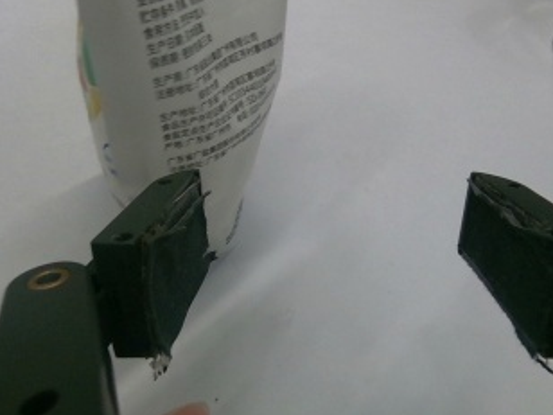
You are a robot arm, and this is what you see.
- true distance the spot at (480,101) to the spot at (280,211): 15.3 cm
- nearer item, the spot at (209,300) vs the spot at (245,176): the spot at (245,176)
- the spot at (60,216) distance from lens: 15.6 cm
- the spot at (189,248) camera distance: 8.9 cm
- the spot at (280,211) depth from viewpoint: 16.7 cm
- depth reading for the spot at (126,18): 7.7 cm
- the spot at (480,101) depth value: 22.9 cm
